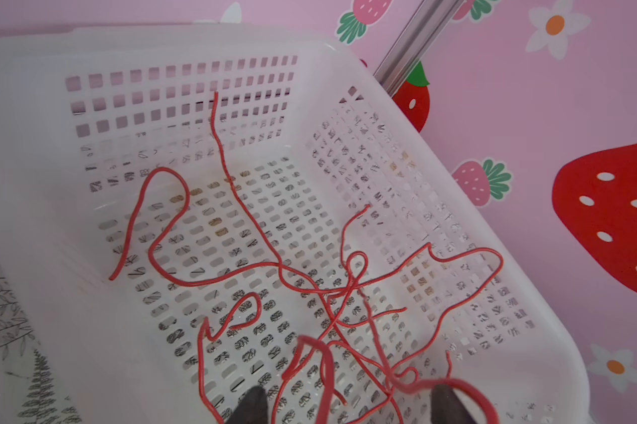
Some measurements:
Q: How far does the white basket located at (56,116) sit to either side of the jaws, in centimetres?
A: 15.5 left
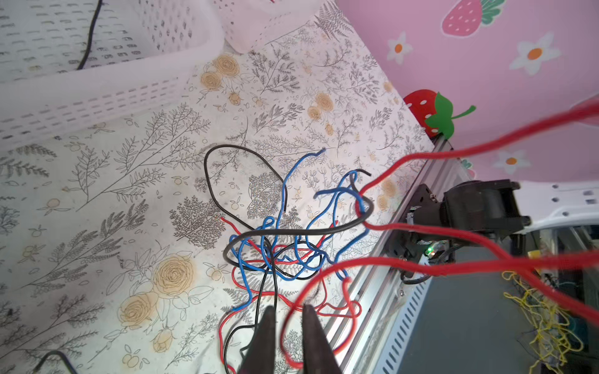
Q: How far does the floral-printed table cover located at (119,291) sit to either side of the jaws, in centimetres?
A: 16.5 left
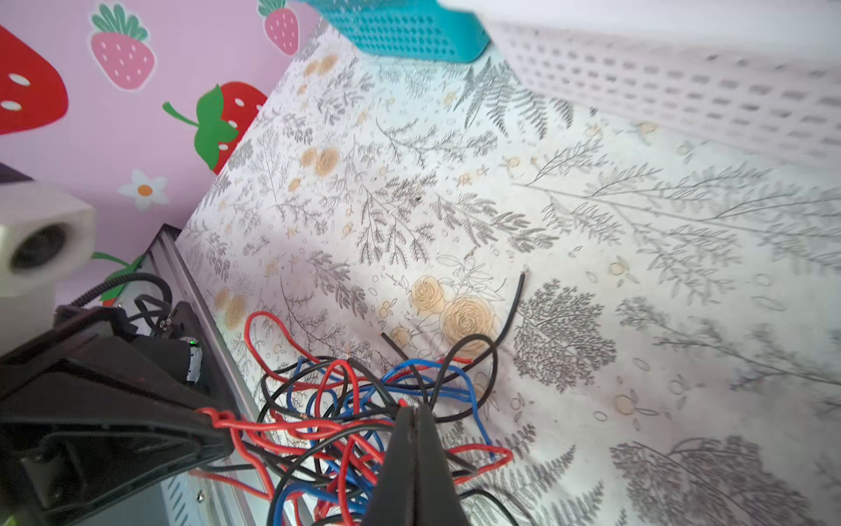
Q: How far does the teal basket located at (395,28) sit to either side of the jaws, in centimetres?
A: 1.6 left
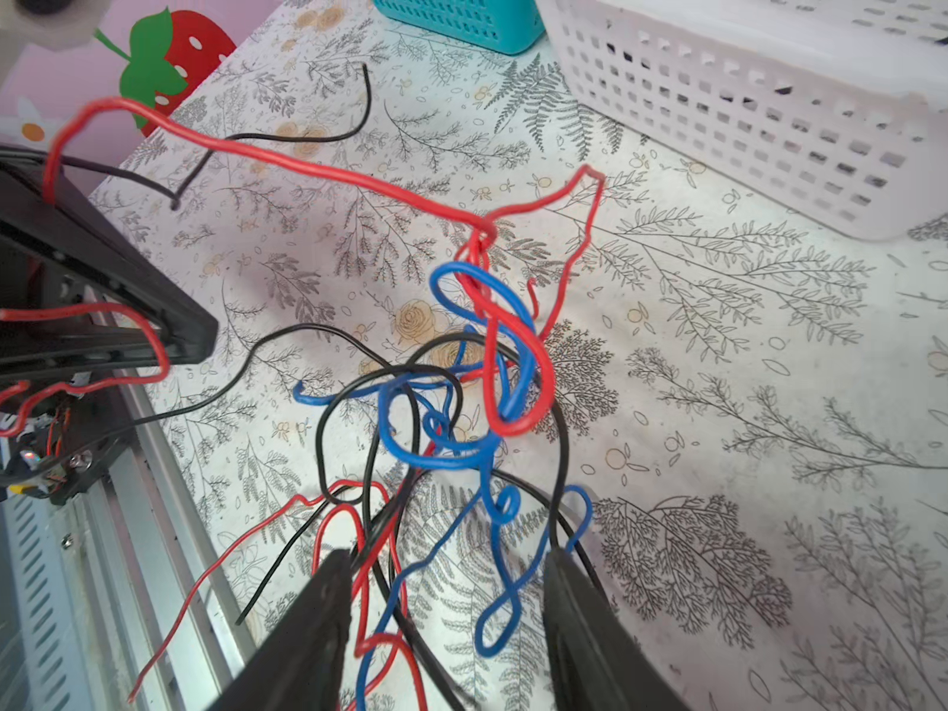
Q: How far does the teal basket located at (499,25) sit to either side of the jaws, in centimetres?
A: 4.3 right
